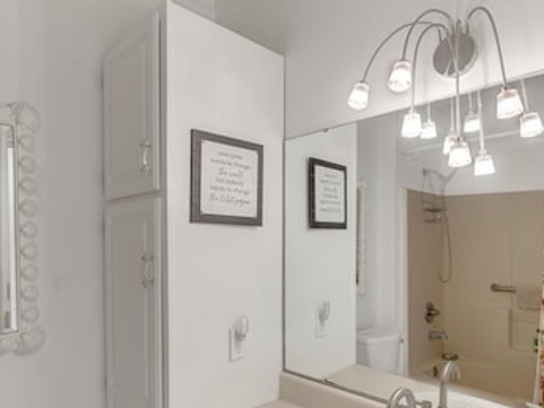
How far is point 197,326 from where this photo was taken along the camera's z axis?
1.26m

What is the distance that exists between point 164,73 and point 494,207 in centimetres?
104

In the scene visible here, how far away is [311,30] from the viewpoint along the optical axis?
5.23ft

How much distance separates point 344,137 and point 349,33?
1.17ft

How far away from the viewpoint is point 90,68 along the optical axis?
1.58m

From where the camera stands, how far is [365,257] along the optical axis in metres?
1.40

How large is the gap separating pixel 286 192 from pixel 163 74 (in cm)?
62

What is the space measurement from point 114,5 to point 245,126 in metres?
0.78

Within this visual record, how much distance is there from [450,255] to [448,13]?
27.9 inches

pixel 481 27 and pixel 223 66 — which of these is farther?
pixel 223 66

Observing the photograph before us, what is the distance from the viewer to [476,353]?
3.67 feet

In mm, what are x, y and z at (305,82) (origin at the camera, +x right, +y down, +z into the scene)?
(122, -453, 1587)

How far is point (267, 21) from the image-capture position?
177 centimetres

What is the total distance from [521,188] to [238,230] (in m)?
0.86

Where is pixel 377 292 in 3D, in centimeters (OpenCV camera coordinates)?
(36, 31, 135)

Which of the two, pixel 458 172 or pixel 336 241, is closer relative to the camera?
pixel 458 172

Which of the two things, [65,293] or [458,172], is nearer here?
[458,172]

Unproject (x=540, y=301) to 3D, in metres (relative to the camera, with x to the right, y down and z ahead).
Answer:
(0.70, 0.26, 1.04)

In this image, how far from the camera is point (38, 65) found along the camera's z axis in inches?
57.3

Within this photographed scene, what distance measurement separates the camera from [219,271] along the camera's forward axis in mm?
1342

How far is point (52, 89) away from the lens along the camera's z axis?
4.86 ft
